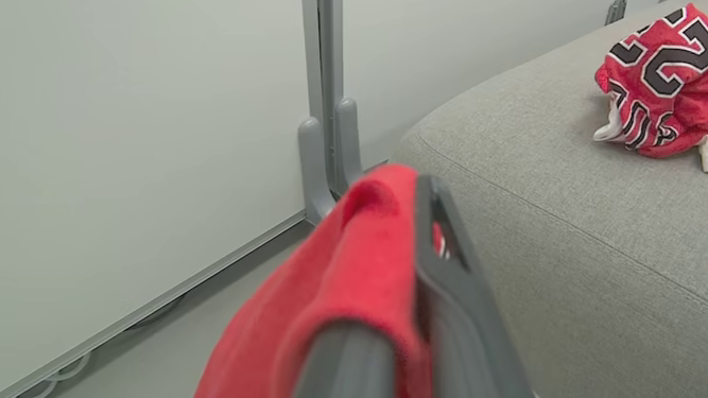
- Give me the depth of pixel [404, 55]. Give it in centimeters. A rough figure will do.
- 87 centimeters
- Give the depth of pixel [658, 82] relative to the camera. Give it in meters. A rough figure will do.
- 0.41 meters
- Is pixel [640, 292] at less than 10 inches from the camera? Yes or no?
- no
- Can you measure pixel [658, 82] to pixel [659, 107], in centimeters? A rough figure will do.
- 2 centimeters
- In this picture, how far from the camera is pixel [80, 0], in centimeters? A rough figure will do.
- 50 centimeters
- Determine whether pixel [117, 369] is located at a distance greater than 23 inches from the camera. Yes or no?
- yes
